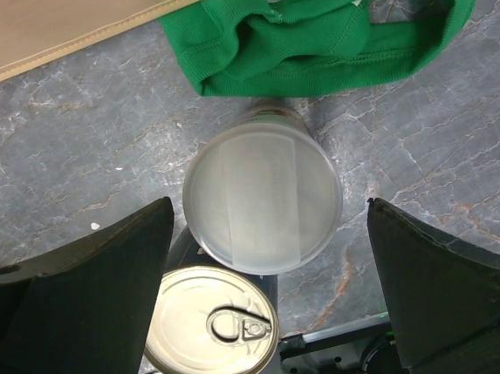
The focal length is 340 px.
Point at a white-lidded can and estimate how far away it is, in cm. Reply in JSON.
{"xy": [262, 199], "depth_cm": 13.7}
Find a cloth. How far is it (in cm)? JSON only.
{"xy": [311, 44], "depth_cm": 20.3}
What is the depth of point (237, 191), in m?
0.136
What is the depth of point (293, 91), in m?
0.233
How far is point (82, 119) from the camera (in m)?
0.253
